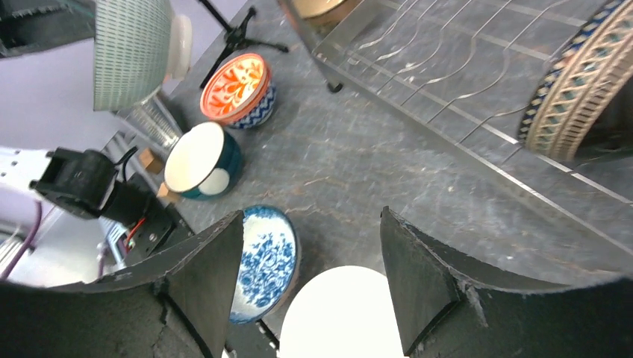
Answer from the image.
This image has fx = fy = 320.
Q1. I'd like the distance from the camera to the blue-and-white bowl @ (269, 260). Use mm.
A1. 368 millimetres

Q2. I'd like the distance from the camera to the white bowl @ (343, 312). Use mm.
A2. 278 millimetres

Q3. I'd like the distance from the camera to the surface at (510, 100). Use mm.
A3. 325 millimetres

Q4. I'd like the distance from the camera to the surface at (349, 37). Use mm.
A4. 429 millimetres

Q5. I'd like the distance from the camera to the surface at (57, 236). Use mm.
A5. 664 millimetres

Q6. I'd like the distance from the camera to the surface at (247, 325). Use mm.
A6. 352 millimetres

